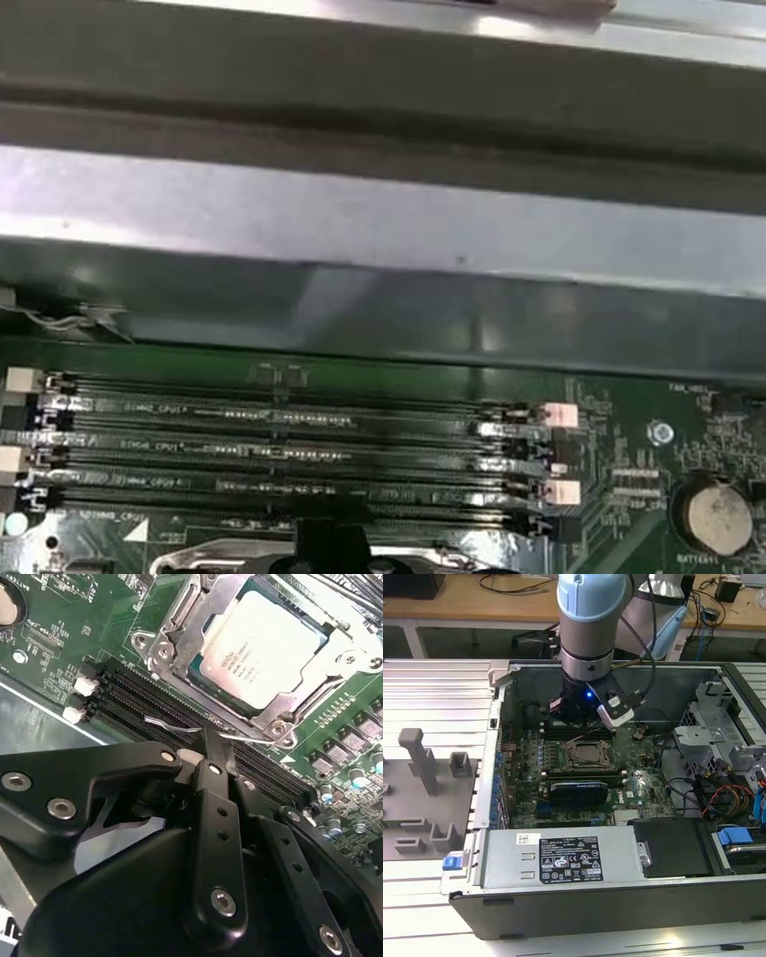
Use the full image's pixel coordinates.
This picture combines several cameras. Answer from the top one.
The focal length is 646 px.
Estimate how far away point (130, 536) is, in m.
0.181
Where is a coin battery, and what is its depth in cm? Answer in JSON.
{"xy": [713, 520], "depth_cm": 18.9}
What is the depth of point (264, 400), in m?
0.191
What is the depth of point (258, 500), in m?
0.185
